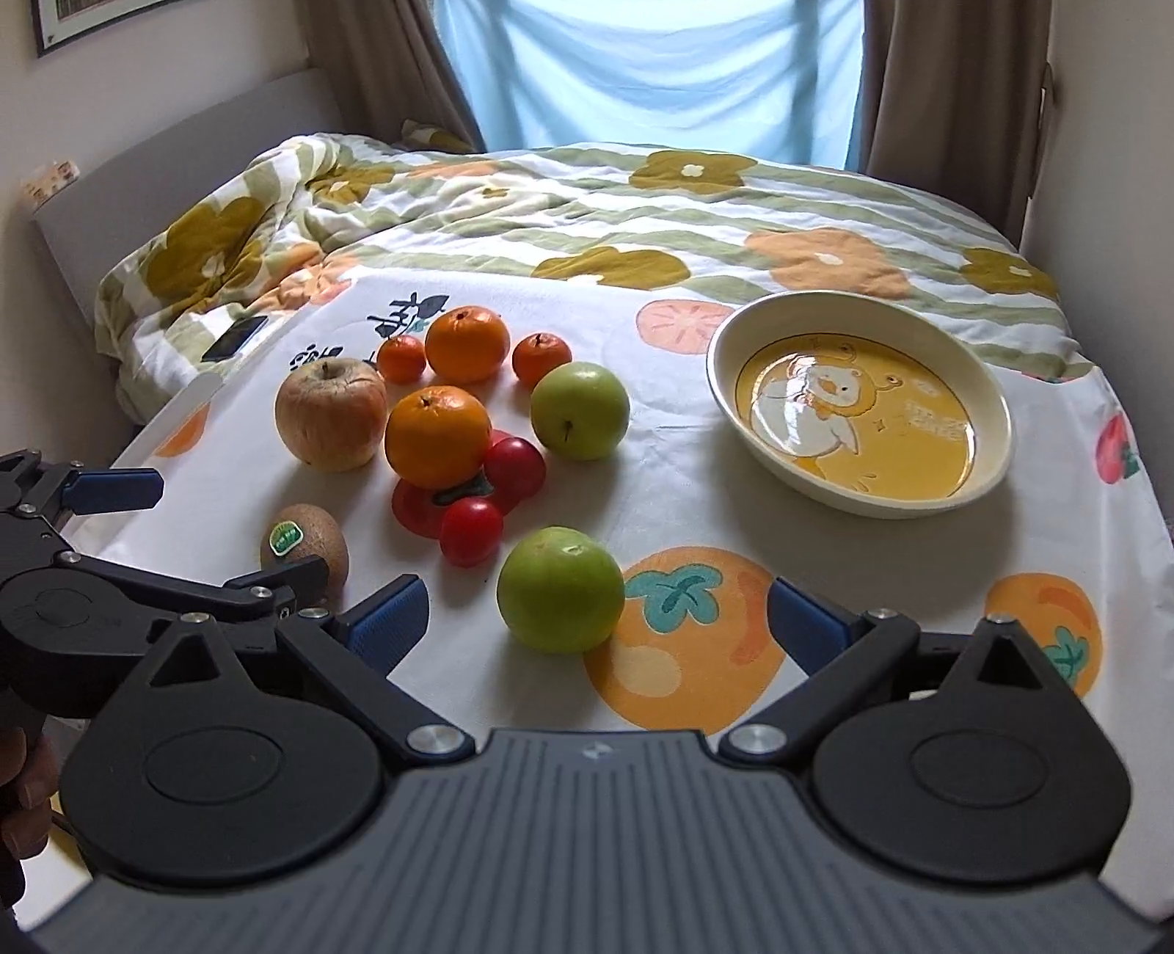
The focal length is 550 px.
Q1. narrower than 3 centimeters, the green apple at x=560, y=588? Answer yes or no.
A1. No

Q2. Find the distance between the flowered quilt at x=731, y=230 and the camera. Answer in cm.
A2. 91.3

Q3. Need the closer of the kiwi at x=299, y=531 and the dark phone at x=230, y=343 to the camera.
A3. kiwi

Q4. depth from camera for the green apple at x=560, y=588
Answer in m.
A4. 0.210

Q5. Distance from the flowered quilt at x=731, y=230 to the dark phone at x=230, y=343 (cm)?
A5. 92.7

